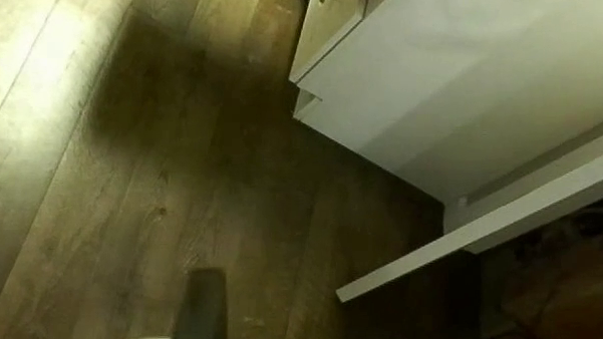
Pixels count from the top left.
[request] How far back from the lens is pixel [345, 4]? Answer in centimeters. Answer in a sentence.
[reply] The camera's distance to pixel [345, 4] comes out to 181 cm.
[request] In this image, which is closer: pixel [8, 184] or pixel [255, 66]? Answer in a sentence.
[reply] Pixel [8, 184] and pixel [255, 66] differ in depth, and the closer of them is pixel [8, 184].
[request] Depth-wise, how much farther is pixel [359, 189] than pixel [349, 47]? Answer in centimeters. Answer in a sentence.
[reply] The extra depth of pixel [359, 189] over pixel [349, 47] is 27 cm.
[request] Can you estimate how far pixel [255, 66] is from pixel [256, 96]? Answer in centimeters. Answer in a sentence.
[reply] Going straight from pixel [256, 96] to pixel [255, 66] covers 10 cm.
